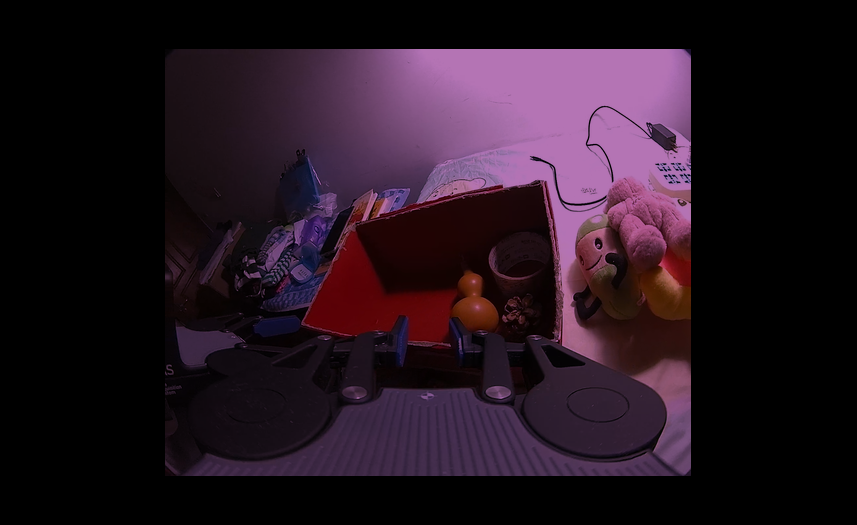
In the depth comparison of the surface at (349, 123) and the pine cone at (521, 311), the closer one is the pine cone at (521, 311).
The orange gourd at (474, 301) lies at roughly 27.9 centimetres from the camera.
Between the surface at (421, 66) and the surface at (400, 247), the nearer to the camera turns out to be the surface at (400, 247).
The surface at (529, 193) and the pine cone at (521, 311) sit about 13.5 centimetres from each other.
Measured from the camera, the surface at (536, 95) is 47.0 centimetres away.
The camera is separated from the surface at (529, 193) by 26.3 centimetres.
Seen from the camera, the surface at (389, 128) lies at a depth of 66.1 centimetres.
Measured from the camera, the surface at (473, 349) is 9.8 centimetres away.
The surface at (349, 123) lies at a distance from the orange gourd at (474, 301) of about 69.9 centimetres.
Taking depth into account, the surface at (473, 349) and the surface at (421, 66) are 66.7 centimetres apart.
